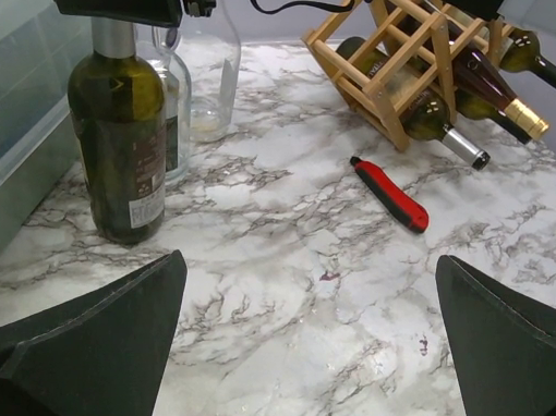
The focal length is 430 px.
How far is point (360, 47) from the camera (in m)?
0.628
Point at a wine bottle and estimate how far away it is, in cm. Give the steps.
Pixel: (116, 89)
Edges: (78, 138), (164, 121)
Span in pixels = sqrt((164 - 78)^2 + (138 - 121)^2) = 88 px
Actual span ≈ 7.0 cm
Distance from the camera = focal length * actual span / span in pixels = 430 * 7.0 / 88 = 34.2 cm
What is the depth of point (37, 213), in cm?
46.1
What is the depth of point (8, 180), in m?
0.365
